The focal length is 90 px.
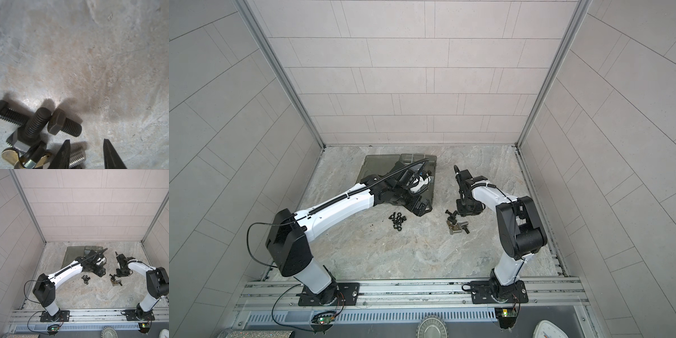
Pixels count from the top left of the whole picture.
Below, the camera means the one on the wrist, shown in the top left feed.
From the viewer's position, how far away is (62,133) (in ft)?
0.375

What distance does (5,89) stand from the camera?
96 mm

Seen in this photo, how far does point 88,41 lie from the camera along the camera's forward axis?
0.273 feet

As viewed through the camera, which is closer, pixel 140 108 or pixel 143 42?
pixel 143 42

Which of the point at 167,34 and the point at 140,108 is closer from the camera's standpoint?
the point at 167,34

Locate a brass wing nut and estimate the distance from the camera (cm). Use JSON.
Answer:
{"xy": [14, 157], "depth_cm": 10.8}

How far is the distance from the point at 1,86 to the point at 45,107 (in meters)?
0.046

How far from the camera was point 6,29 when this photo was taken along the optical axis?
0.080m

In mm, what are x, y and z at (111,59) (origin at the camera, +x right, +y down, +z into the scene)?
(25, -21, 88)

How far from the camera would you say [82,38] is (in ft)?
0.270

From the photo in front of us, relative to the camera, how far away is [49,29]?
3.17 inches

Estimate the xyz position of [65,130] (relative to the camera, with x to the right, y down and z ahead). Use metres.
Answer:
(-0.020, 0.045, 0.096)

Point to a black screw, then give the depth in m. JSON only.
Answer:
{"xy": [64, 124], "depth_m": 0.093}

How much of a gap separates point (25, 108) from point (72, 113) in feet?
0.168

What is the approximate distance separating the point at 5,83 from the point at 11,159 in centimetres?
8.5

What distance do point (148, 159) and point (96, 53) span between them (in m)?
0.160

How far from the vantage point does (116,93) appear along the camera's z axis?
0.323 ft

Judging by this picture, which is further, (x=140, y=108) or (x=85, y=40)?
(x=140, y=108)

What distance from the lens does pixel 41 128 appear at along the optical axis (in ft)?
0.316
